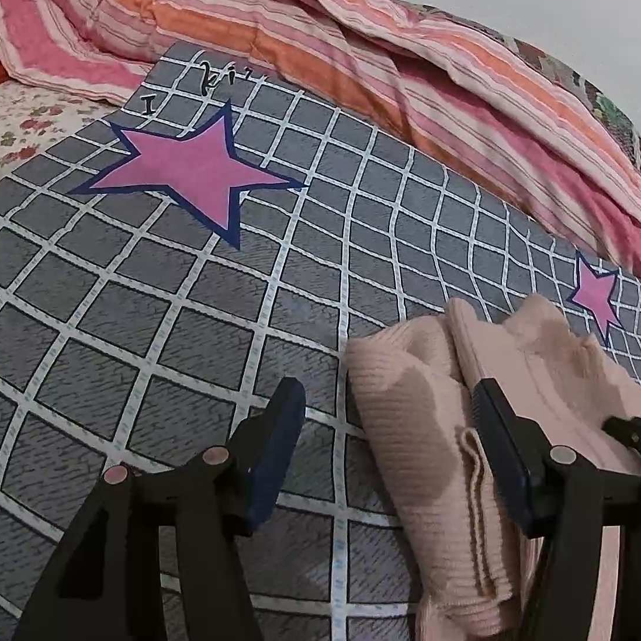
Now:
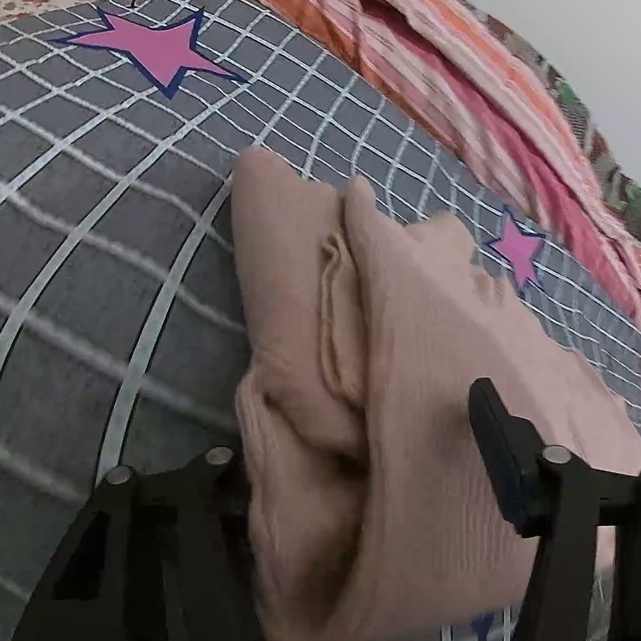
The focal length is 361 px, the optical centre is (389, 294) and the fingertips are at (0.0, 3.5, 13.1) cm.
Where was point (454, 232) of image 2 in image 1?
[545, 313]
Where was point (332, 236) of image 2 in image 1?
[469, 434]
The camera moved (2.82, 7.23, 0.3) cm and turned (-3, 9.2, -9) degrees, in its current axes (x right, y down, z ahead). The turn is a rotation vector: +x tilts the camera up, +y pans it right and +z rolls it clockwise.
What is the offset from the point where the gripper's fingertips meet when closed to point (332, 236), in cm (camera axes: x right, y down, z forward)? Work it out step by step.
Match in image 1: (469, 434)
Lens distortion: small
Without the rotation = (469, 434) rotated by (3, -9.2, 9) degrees = (389, 416)
Parallax in y = 416 − 236 = 180 px
Pixels from centre = 416 − 294 = 122 px
Depth = (focal length × move down − pixels from centre × move ahead) ÷ parallax = (361 × 7.23 − 122 × 0.3) ÷ 180 = (2610.03 − 36.6) ÷ 180 = 2573.43 ÷ 180 = 14.3 cm
Right of the camera = (x − centre x) × depth ÷ focal length = (332 − 389) × 14.3 ÷ 361 = -2.3 cm
Down from the camera = (y − centre y) × depth ÷ focal length = (236 − 294) × 14.3 ÷ 361 = -2.3 cm
From the fingertips = (right, down, depth) − fingertips = (-2.3, -2.3, 14.3) − (0.0, 3.5, 13.1) = (-2.3, -5.8, 1.2) cm
Between the fingers? no
